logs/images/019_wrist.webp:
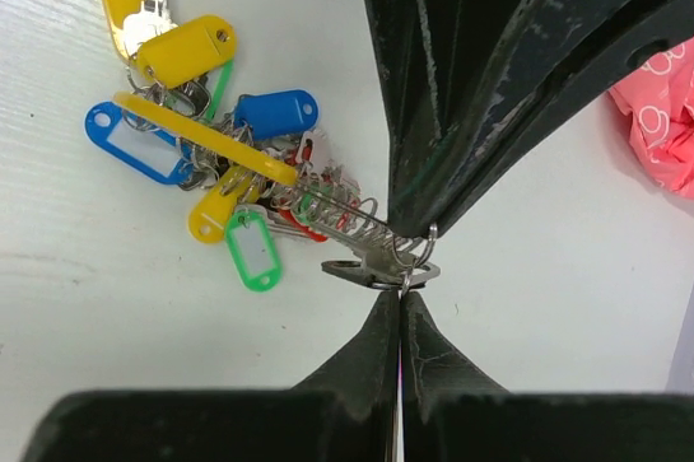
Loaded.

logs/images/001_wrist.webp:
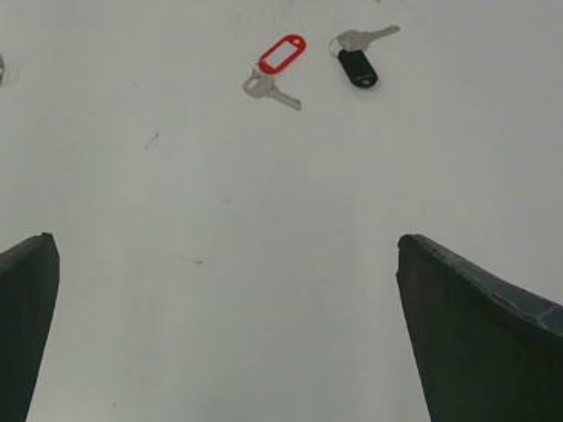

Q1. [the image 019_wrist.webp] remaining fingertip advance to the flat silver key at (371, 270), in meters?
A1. 0.012 m.

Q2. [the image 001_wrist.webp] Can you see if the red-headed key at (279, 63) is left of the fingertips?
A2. No.

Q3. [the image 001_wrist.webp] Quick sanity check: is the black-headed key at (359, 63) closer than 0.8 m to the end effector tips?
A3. Yes.

